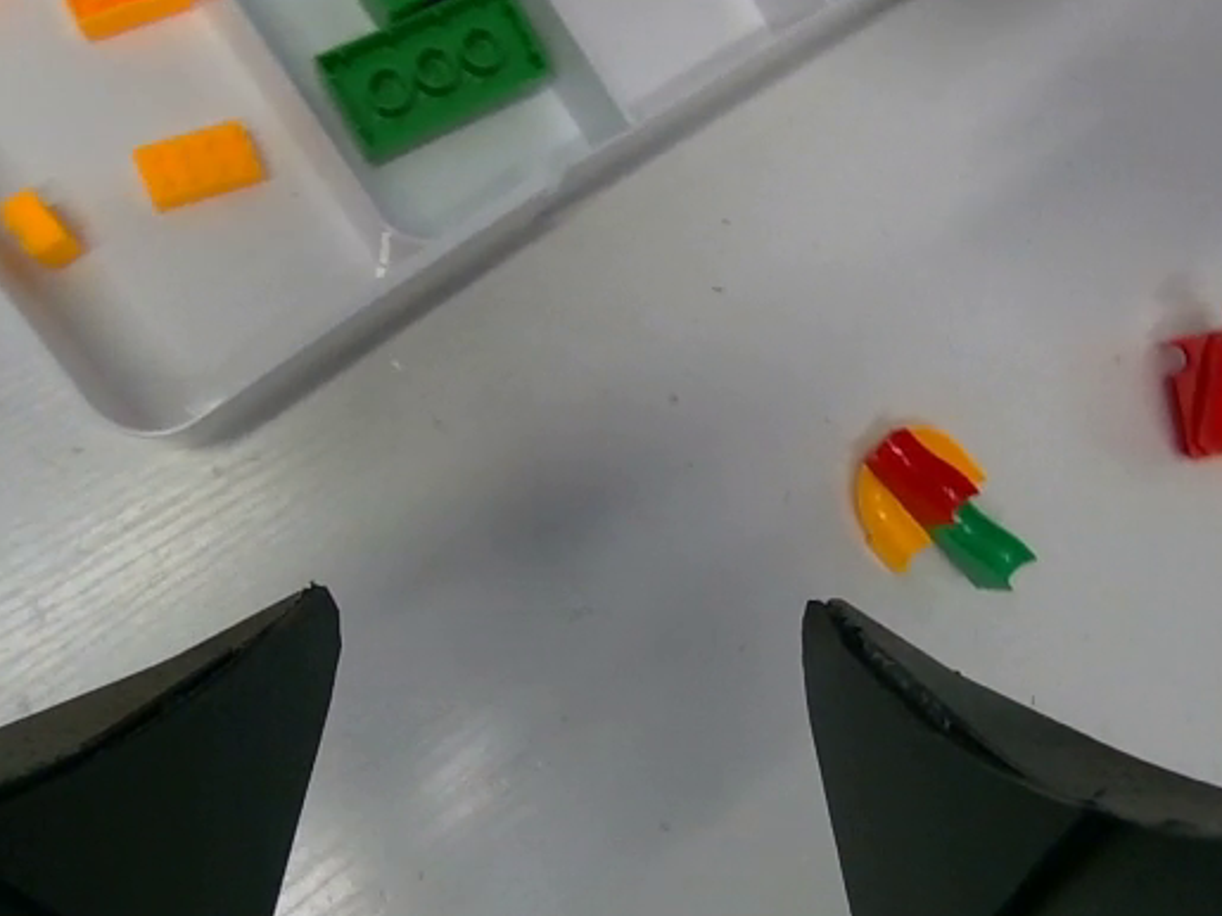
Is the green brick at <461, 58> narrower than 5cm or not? Yes
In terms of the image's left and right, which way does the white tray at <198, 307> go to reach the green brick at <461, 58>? Right
